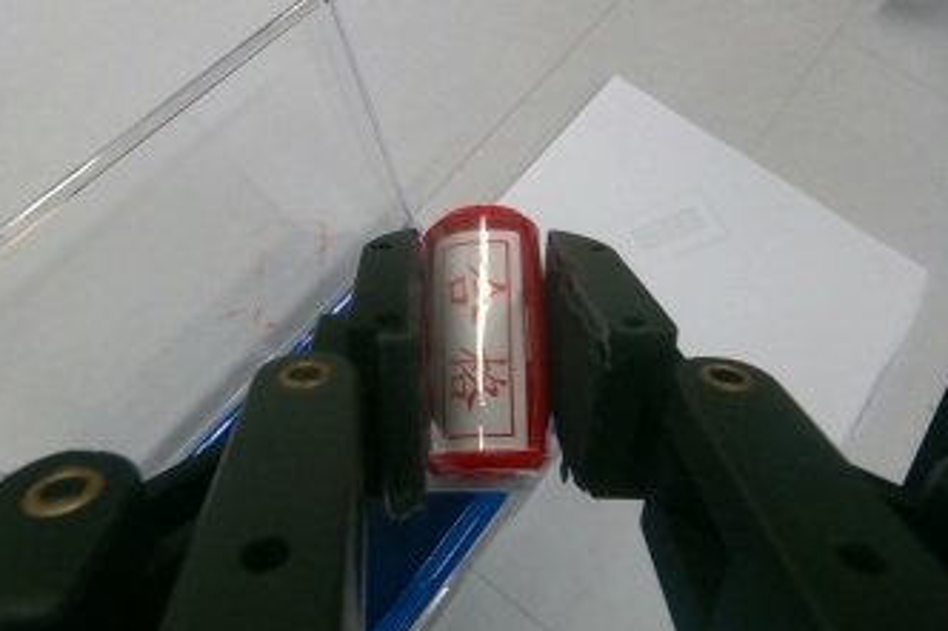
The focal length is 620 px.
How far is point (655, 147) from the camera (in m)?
0.260
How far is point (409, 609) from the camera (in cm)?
17.6
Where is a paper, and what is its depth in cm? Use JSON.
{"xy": [718, 244], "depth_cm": 24.4}
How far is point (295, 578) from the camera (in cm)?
5.1
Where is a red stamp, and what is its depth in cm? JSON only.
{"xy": [486, 344], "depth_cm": 10.4}
